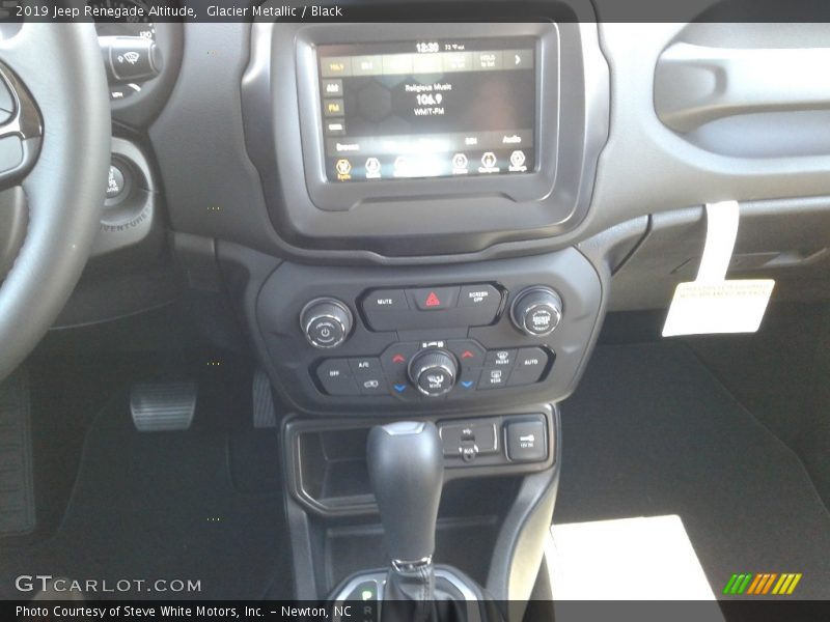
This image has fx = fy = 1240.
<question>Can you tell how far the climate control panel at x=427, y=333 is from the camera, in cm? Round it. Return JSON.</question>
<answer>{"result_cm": 98}</answer>
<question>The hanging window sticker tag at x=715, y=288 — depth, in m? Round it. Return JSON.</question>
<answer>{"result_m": 1.00}</answer>
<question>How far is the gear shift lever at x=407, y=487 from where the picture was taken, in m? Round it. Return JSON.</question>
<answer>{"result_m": 0.86}</answer>
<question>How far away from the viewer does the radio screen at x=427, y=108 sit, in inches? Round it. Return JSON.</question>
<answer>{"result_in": 36}</answer>
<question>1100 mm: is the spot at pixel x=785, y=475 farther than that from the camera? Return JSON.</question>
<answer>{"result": true}</answer>
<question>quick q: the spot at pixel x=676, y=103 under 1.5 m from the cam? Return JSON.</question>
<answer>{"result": true}</answer>
